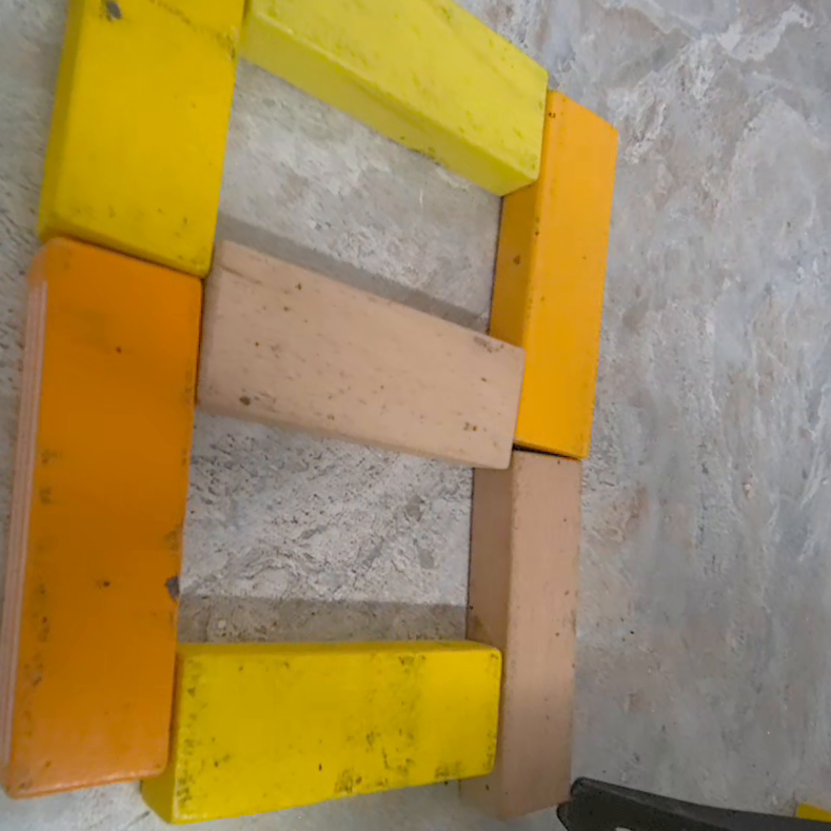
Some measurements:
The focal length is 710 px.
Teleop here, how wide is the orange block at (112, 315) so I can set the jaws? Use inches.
1.1 in.
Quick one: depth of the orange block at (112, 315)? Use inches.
4.8 in.
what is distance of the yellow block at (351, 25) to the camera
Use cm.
15.1 cm.
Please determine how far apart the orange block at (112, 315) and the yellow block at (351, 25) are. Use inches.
3.2 in.
